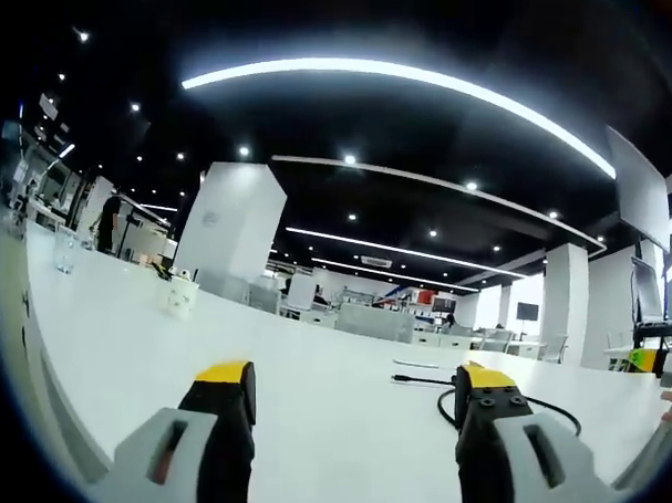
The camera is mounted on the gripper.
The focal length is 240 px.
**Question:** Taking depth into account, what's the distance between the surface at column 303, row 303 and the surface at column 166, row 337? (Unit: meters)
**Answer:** 2.30

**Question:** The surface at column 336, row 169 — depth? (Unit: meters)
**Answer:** 3.27

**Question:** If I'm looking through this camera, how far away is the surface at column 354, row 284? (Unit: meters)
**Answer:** 5.03

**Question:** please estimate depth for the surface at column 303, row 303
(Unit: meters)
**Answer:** 2.51

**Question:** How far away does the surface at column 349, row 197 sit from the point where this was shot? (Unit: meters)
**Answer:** 3.85

